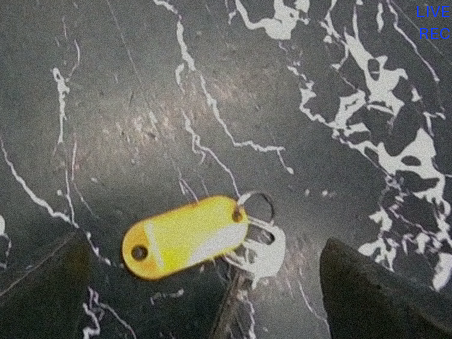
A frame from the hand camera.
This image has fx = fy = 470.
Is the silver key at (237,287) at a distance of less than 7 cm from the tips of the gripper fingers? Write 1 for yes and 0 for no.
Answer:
1
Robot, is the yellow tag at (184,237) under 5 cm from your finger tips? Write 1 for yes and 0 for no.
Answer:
1
